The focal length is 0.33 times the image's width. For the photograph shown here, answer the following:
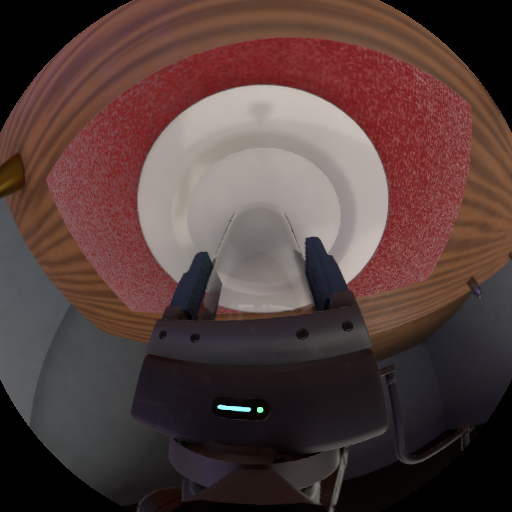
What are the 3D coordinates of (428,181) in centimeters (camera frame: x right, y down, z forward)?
(20.6, -8.9, 11.5)

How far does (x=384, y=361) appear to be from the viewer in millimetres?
4075

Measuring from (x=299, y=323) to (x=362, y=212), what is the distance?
13.3cm

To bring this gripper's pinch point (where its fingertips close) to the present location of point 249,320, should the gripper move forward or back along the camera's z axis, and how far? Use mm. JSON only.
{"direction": "back", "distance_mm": 65}

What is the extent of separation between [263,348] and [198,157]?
5.31 inches

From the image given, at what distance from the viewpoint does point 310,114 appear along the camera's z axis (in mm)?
89

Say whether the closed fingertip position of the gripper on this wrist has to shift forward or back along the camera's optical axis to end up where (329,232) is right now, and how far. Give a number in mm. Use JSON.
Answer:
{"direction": "forward", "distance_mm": 36}

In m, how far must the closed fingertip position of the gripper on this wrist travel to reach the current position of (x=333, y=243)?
0.096

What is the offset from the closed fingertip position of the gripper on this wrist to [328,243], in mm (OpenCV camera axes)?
(77, -20, 44)

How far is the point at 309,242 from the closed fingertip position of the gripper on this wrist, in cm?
4.2

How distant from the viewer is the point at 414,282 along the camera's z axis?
0.752ft

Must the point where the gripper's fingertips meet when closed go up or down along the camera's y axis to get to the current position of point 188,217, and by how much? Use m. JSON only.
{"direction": "up", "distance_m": 0.044}

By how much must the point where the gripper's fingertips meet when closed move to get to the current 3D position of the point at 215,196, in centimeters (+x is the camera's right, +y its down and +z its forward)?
(-3.9, -6.0, 1.5)

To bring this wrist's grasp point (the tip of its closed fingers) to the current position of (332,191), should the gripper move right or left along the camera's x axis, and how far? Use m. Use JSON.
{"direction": "right", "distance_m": 0.067}

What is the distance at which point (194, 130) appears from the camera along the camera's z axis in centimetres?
9.8

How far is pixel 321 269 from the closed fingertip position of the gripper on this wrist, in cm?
5.4

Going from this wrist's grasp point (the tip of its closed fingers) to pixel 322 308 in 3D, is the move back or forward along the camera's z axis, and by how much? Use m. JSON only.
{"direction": "back", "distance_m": 0.049}

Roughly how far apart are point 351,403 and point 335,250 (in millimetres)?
164

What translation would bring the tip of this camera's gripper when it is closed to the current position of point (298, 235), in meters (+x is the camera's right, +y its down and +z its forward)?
(0.041, -0.027, 0.040)

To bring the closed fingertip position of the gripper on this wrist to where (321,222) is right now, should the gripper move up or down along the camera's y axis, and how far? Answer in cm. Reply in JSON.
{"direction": "up", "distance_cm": 3.9}
